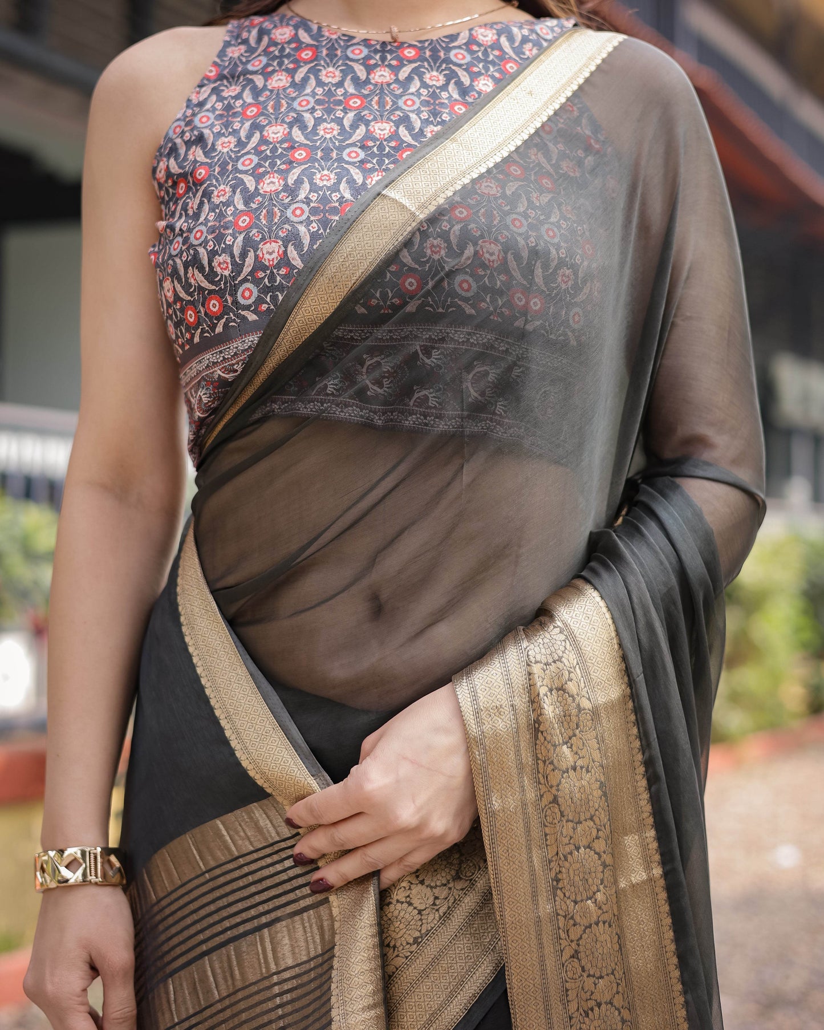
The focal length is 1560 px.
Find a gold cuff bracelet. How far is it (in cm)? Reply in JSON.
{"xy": [85, 870], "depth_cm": 103.8}
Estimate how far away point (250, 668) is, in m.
1.02
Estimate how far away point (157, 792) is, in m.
1.06
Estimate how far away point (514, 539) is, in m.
1.00
